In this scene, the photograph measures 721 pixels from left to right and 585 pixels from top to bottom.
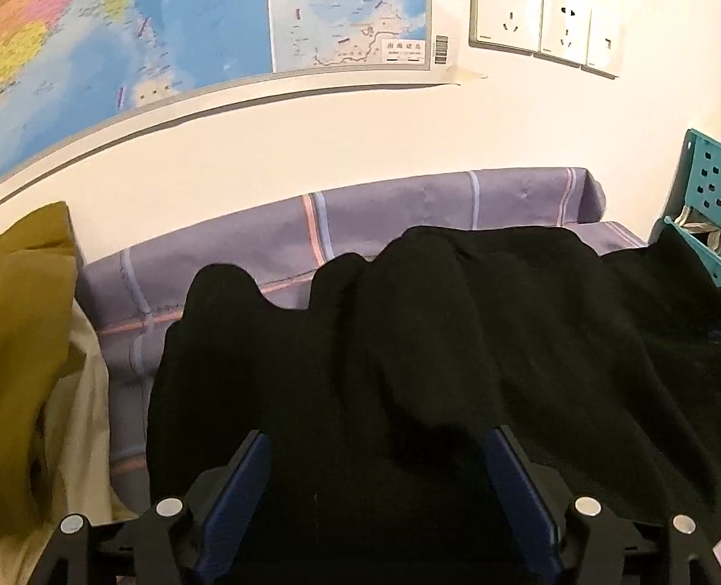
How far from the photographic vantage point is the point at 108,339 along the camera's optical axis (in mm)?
245

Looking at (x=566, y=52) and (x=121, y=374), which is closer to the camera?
(x=121, y=374)

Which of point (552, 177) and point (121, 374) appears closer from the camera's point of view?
point (121, 374)

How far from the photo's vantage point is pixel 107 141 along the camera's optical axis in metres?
0.21

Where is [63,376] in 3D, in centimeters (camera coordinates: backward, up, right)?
(-14.5, -3.9, -16.2)

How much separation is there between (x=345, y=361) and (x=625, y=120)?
527 mm

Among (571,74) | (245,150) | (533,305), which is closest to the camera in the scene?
(533,305)

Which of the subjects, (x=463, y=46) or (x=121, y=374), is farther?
(x=463, y=46)

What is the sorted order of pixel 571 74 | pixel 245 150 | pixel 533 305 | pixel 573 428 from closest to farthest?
1. pixel 573 428
2. pixel 533 305
3. pixel 245 150
4. pixel 571 74

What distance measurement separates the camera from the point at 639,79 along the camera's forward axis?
0.34m

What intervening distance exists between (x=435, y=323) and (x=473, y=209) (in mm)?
225

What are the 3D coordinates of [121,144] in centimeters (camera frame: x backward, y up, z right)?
(-21.3, 11.6, -17.7)

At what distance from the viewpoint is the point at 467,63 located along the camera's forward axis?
0.902ft

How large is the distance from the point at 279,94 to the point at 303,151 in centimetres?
5.3

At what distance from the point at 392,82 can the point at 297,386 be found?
251 mm

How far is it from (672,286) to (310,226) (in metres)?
0.31

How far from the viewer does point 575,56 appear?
0.29 meters

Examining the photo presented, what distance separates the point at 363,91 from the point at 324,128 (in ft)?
0.14

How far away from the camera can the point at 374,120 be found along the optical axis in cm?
28.5

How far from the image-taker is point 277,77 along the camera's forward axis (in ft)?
0.77

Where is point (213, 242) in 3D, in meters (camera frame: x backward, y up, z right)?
(-0.278, 0.043, -0.118)

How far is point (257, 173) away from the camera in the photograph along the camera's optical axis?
276 millimetres

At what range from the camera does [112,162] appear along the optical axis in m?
0.22
